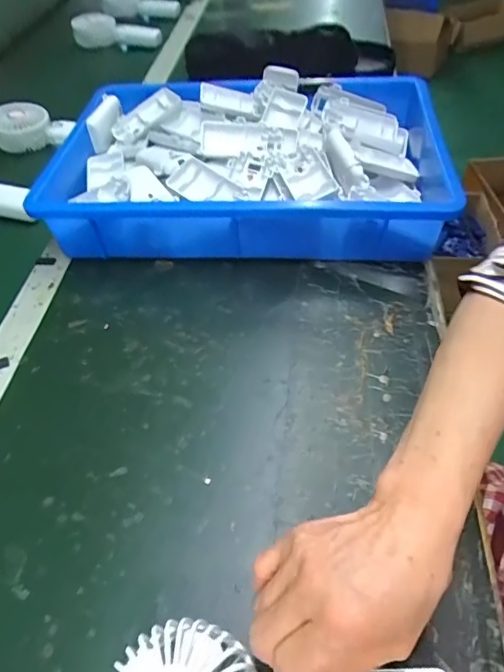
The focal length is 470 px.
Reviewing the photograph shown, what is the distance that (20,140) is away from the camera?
2.365ft

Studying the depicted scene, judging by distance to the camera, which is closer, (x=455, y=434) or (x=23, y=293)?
(x=455, y=434)

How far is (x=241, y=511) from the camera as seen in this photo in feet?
1.151

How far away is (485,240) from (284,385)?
1.214 m

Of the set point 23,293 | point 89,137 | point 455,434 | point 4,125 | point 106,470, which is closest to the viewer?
point 455,434

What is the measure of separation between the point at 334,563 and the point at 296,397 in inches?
7.13

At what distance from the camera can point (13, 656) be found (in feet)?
0.980

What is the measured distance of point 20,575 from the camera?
0.331 metres

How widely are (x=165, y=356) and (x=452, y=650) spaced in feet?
1.015

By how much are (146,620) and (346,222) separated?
1.219 ft

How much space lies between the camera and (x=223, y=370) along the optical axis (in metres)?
0.433

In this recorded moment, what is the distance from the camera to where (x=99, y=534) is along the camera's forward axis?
345 mm

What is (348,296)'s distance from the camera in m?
0.483

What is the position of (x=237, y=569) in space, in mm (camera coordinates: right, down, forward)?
(-10, 160, 325)

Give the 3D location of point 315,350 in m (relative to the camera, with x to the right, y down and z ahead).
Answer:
(0.059, 0.014, 0.445)

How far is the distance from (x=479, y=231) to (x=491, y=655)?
1.332 m

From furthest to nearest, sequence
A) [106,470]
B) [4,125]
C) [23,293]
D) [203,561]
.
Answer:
[4,125] > [23,293] > [106,470] > [203,561]

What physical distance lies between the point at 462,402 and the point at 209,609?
207 millimetres

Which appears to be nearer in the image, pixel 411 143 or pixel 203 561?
pixel 203 561

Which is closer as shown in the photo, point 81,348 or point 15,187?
point 81,348

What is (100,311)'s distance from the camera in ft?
1.608

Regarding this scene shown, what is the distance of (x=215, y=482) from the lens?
366mm

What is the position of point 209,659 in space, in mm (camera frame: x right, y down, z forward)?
(-23, 177, 259)
